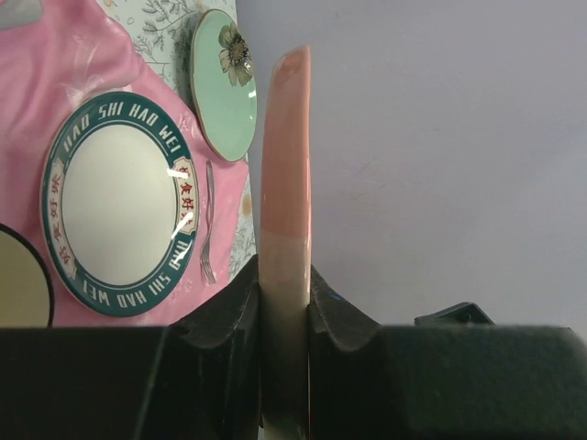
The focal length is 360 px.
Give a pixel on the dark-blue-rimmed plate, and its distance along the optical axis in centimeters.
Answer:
[117, 203], 32.3 centimeters

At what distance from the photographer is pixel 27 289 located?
0.547ft

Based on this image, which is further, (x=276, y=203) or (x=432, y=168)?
(x=432, y=168)

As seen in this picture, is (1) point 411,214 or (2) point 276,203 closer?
(2) point 276,203

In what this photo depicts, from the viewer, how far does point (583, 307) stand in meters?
0.575

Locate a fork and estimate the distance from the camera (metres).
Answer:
(206,255), 0.486 metres

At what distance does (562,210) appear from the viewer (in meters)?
0.542

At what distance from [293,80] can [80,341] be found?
0.319 ft

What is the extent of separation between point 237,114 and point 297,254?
499 millimetres

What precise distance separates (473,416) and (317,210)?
637mm

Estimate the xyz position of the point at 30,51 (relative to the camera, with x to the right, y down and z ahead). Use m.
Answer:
(-0.175, -0.118, 0.243)

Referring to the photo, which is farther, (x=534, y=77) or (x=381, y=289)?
(x=381, y=289)

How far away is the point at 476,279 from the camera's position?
2.018ft

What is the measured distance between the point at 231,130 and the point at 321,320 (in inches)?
19.36

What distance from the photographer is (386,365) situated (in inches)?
1.26

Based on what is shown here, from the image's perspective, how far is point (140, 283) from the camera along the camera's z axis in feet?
1.142

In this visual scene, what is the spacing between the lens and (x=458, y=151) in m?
0.564

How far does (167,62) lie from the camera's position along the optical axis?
397mm

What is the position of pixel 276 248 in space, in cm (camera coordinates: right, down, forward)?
(-0.3, 0.7, 9.9)
